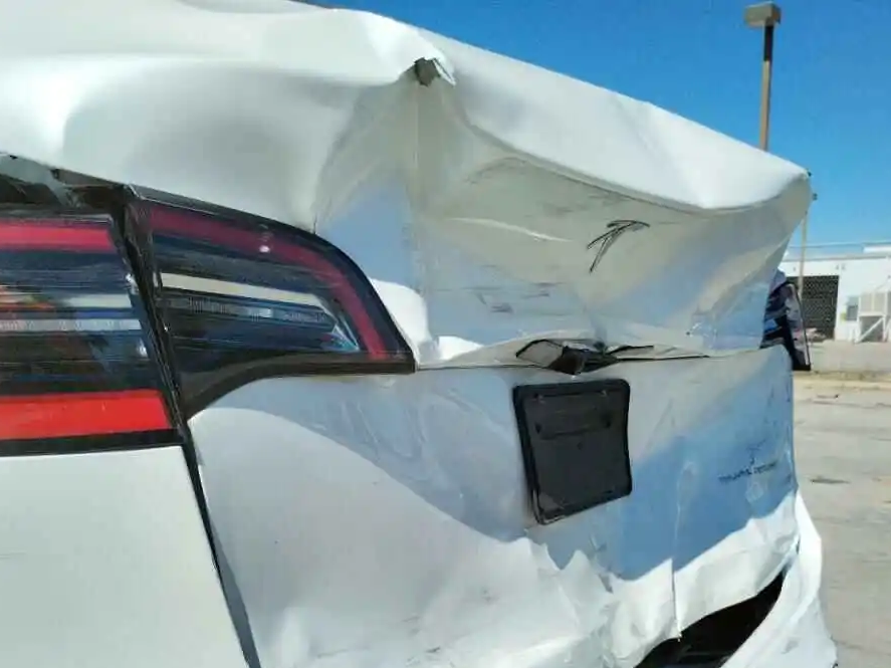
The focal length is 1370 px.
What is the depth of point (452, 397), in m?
1.530
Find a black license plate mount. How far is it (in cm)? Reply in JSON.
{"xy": [574, 445], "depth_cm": 167.5}
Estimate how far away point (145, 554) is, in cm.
123.2
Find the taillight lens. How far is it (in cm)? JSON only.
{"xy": [259, 298], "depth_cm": 135.2}
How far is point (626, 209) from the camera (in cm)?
158.0
